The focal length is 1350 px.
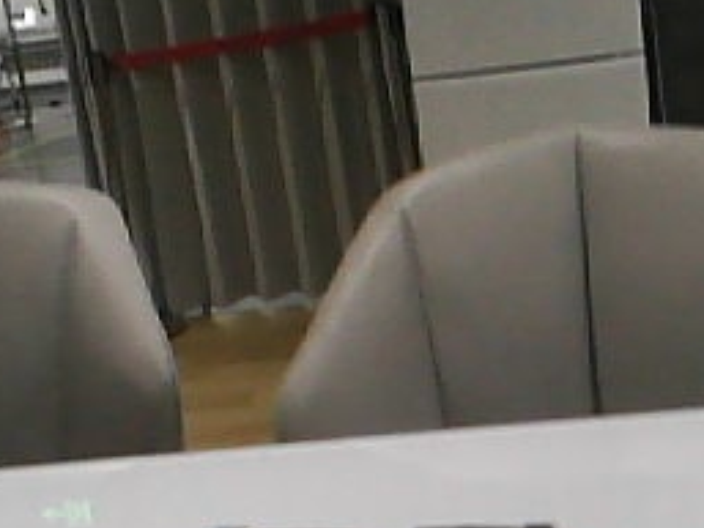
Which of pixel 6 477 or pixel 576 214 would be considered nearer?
pixel 6 477

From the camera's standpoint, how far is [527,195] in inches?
41.28

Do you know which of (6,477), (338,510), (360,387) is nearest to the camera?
(338,510)

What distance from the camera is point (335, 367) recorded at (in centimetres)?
100.5

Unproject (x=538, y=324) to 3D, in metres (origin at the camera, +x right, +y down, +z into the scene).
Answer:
(0.144, 0.047, 1.041)

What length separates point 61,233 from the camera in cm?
119.1

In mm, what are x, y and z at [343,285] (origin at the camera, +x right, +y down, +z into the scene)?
(-6, 17, 1035)

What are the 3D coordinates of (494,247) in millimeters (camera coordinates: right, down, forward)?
(111, -13, 1046)

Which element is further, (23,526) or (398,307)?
(398,307)

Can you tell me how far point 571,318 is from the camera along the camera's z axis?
3.414 ft

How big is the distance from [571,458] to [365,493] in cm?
12.7

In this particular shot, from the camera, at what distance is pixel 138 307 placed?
114.1 centimetres

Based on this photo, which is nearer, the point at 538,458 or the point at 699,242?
the point at 538,458

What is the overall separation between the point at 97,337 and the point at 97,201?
0.461 ft

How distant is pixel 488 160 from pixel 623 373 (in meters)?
0.196

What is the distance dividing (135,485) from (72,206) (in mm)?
395

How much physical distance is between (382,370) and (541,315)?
13.2 centimetres

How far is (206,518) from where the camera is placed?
812 mm

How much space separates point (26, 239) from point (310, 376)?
0.346 m

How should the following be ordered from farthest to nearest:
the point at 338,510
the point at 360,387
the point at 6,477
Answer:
the point at 360,387, the point at 6,477, the point at 338,510

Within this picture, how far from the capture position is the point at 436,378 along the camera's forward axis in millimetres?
1040

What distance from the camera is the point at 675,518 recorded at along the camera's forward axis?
28.52 inches

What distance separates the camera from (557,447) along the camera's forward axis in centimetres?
83.8
